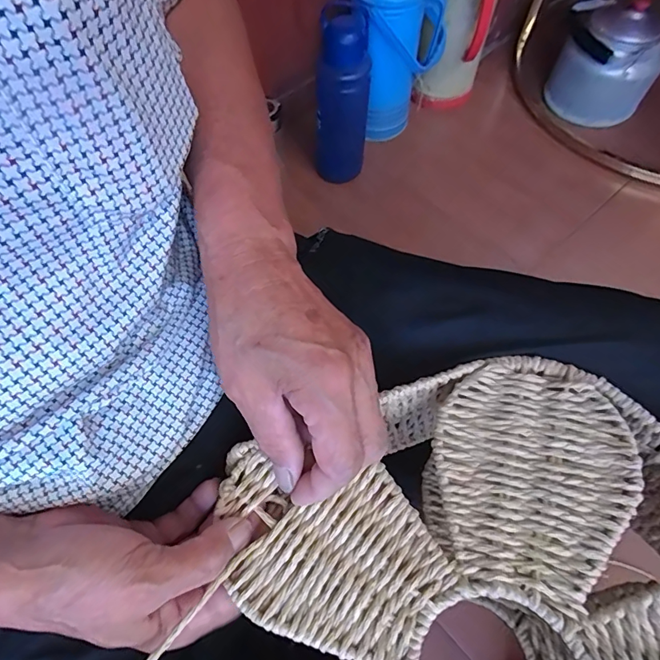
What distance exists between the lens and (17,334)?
0.225 metres

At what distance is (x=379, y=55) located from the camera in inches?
36.31

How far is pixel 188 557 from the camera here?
8.87 inches

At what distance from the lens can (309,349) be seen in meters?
0.219

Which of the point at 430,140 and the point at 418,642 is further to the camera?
the point at 430,140

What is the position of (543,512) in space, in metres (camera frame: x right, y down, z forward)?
(0.119, 0.104, 0.254)

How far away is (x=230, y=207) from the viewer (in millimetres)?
253

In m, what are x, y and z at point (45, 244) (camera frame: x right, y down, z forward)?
(-0.132, -0.039, 0.200)

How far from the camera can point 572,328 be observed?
0.307m

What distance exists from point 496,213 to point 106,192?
978 mm

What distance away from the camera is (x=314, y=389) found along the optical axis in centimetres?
21.6

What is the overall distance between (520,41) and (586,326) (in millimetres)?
1241

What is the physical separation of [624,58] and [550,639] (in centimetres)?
115.7

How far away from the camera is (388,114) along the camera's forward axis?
1.047 m

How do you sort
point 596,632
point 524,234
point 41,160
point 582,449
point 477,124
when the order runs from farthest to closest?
1. point 477,124
2. point 524,234
3. point 582,449
4. point 596,632
5. point 41,160

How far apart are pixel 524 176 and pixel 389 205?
0.309 meters

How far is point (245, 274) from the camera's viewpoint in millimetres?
233

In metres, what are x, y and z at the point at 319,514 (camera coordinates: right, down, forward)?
(-0.007, 0.112, 0.262)

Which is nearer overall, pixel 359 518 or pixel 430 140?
pixel 359 518

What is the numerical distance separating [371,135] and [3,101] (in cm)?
100.3

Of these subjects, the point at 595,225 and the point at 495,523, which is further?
the point at 595,225

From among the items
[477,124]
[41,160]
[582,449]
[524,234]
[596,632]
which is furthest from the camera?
[477,124]

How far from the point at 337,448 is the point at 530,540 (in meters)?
0.123
